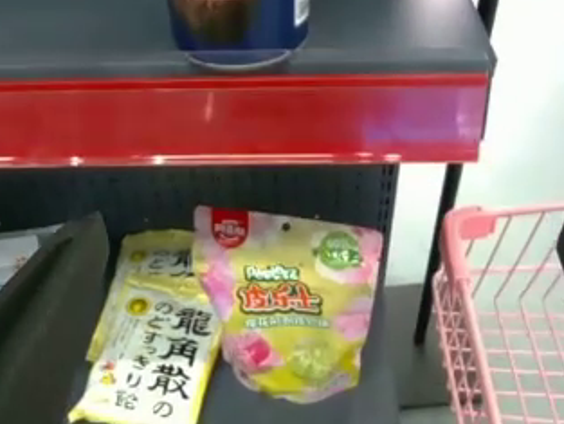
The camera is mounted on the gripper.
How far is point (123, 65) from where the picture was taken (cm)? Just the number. 27.9
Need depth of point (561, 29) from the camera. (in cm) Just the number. 225.8
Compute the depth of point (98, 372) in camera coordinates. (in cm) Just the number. 60.6
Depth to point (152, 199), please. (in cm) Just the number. 73.1
